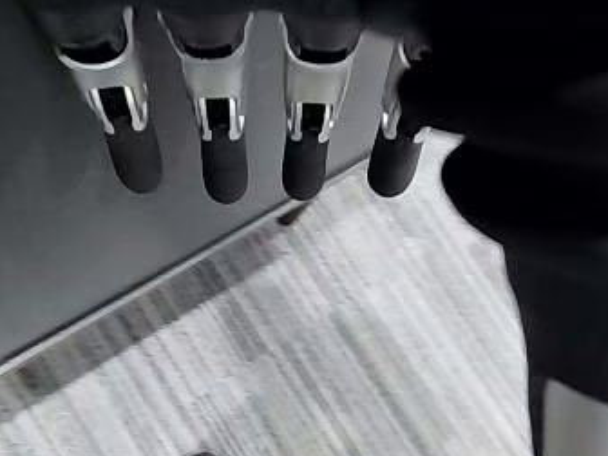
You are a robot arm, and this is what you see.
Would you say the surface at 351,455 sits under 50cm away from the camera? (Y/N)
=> N
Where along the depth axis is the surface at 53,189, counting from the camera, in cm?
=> 18.4cm
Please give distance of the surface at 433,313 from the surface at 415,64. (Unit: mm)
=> 637mm
